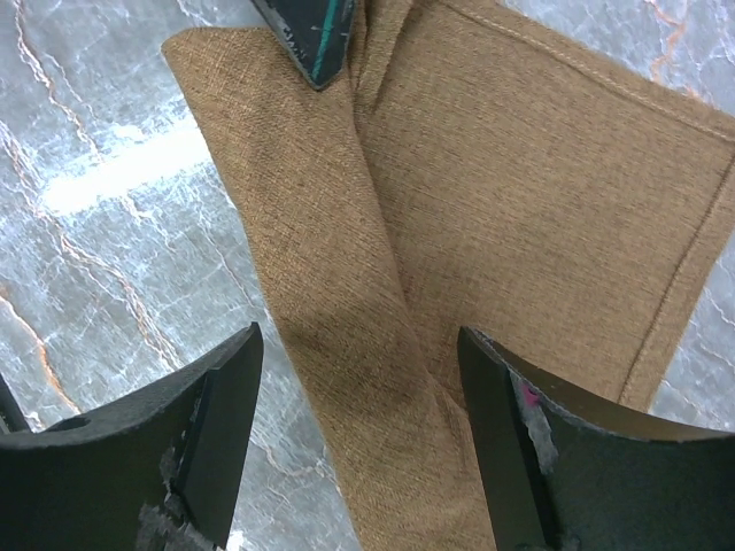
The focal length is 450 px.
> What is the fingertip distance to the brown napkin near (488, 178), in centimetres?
9.0 cm
